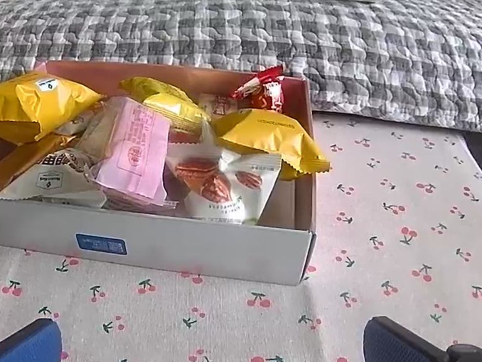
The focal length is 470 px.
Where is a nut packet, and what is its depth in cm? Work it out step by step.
Pixel: (231, 186)
Edge pixels: (177, 177), (270, 192)
Apparent span = √((270 - 177)² + (192 - 177)²) = 94 px
Actual span ≈ 5.6 cm
Depth = focal length × actual span / apparent span = 470 × 5.6 / 94 = 28.0 cm
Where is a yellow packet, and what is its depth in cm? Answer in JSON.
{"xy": [19, 110], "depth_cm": 31.0}
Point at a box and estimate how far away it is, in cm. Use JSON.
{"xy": [273, 249], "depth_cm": 26.7}
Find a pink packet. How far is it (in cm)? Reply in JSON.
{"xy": [130, 173], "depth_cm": 24.9}
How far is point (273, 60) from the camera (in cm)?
43.1
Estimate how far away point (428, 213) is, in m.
0.336
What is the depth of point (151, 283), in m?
0.284
